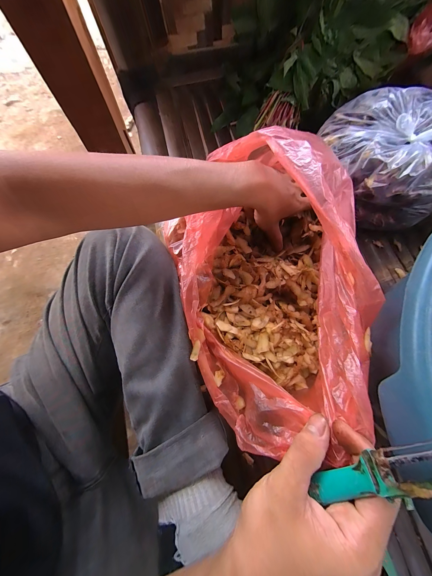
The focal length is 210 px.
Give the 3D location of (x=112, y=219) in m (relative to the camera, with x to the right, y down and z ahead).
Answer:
(-0.101, -0.068, 0.207)

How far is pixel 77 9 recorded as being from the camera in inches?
18.50

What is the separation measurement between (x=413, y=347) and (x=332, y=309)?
8.4 centimetres

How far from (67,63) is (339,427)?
0.86m

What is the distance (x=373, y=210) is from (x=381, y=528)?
0.39 m

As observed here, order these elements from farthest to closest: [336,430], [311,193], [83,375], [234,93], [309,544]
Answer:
[234,93] > [83,375] > [311,193] > [336,430] > [309,544]

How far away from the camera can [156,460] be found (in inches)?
9.61

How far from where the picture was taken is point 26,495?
23.5 cm

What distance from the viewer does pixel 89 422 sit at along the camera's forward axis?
308 mm

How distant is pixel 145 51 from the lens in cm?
42.4

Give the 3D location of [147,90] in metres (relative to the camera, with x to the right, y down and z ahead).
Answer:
(-0.149, -0.430, 0.459)

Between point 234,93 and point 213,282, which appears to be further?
point 234,93

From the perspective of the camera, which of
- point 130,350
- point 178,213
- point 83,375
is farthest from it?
point 83,375

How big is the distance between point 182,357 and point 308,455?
159 mm

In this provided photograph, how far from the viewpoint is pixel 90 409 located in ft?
1.03

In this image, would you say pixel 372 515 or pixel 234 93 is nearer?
pixel 372 515

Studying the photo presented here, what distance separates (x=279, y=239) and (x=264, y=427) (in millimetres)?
262

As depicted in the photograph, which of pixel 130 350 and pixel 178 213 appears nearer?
pixel 178 213

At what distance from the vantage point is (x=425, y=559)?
0.838ft

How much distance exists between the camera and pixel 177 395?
0.826 ft

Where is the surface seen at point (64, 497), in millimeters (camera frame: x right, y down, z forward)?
(-192, 265, 267)

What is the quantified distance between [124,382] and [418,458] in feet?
0.91

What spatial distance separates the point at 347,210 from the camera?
0.776 feet
